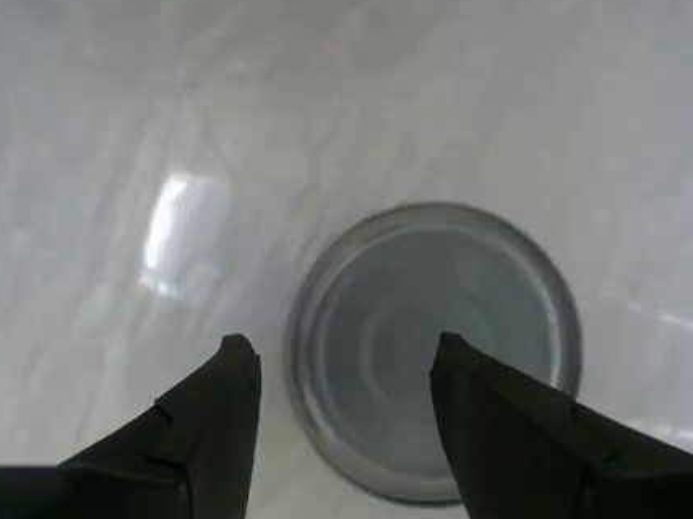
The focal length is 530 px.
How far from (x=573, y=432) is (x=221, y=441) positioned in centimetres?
4.6

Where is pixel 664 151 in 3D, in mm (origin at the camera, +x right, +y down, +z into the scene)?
(113, -39, 200)

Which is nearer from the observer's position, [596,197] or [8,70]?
[8,70]

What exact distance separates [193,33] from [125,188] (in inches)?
2.24

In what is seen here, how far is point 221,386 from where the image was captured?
0.258 feet

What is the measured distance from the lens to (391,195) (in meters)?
0.182

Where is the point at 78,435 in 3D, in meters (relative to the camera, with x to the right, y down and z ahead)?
(-0.087, 0.058, 0.162)

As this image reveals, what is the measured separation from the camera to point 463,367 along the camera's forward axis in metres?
0.090

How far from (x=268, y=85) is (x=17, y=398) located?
0.132m

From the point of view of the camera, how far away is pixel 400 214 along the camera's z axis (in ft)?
0.588

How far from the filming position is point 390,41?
18.4 centimetres

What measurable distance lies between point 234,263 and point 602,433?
127 mm

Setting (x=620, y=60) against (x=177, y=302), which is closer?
(x=177, y=302)

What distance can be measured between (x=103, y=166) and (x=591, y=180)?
168 mm

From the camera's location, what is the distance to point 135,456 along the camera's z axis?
5.8 centimetres

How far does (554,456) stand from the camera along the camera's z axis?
0.065m

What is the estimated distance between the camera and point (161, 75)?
17.1cm

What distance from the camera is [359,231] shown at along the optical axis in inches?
6.96

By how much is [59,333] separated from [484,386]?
0.140m

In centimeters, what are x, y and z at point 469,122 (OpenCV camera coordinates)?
(4.2, -4.7, 18.8)

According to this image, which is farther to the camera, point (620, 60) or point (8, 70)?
point (620, 60)
